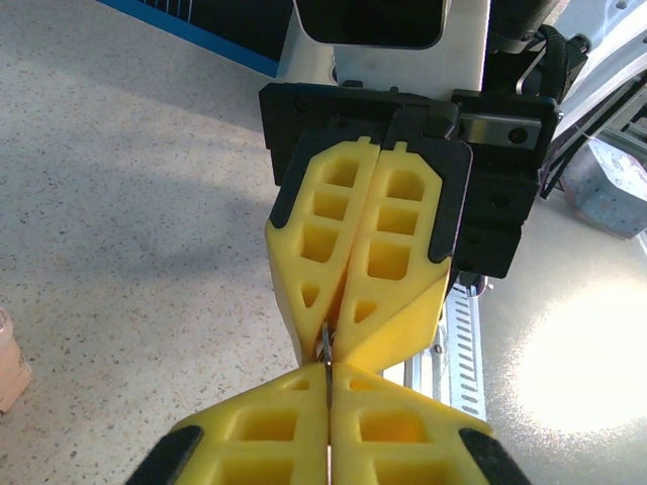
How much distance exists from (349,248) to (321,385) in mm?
37

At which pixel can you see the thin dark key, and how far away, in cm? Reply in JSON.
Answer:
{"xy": [326, 344], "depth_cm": 9.3}

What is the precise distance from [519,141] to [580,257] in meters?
0.582

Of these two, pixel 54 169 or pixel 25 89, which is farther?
pixel 25 89

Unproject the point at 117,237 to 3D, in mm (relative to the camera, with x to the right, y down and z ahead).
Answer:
(-186, -4, 355)

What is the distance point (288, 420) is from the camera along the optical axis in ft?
0.231

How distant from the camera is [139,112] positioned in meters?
0.462

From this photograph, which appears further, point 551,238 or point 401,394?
point 551,238

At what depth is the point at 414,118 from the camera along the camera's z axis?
121 millimetres

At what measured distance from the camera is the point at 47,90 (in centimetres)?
43.4

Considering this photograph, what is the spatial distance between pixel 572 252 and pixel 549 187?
5.12 inches

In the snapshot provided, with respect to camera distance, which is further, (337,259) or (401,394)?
(337,259)

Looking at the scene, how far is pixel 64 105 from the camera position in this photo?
429 mm

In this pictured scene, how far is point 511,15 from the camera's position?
159mm

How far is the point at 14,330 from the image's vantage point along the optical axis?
0.923ft

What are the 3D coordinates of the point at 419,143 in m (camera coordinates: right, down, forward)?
(0.028, -0.029, 0.116)

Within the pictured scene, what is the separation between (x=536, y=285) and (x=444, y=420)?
1.745 feet

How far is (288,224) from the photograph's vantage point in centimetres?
10.9
